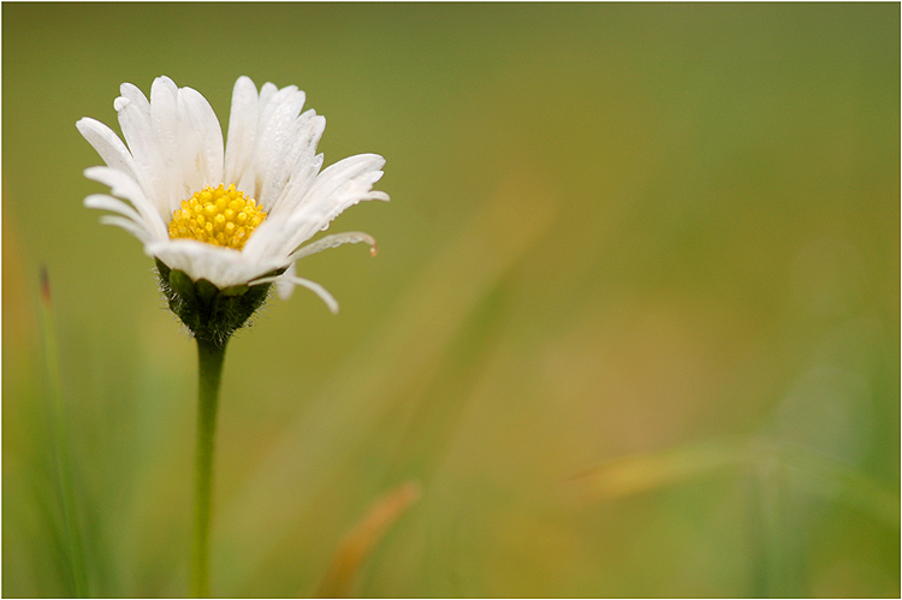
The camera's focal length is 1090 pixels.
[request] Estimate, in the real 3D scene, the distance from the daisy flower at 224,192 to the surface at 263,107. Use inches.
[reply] Approximately 0.3 inches
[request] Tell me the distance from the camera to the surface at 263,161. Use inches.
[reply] Approximately 3.0 inches
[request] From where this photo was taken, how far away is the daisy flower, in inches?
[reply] Approximately 2.9 inches
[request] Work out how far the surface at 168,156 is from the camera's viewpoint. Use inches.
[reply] Approximately 2.9 inches
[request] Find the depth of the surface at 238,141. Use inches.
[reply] Approximately 3.0 inches
